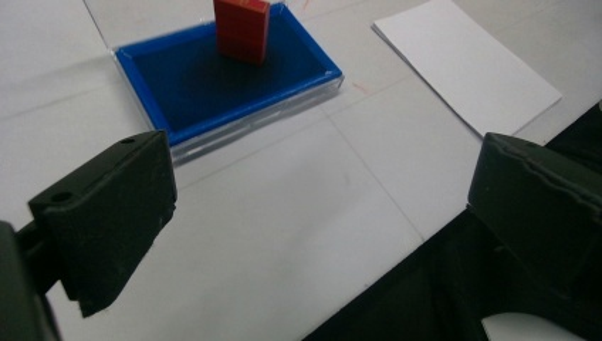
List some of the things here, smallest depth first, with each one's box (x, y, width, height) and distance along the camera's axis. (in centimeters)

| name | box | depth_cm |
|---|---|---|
| red block | [213, 0, 57, 65] | 19.1 |
| blue ink pad | [115, 3, 229, 159] | 19.6 |
| white paper stack | [373, 0, 189, 136] | 26.5 |

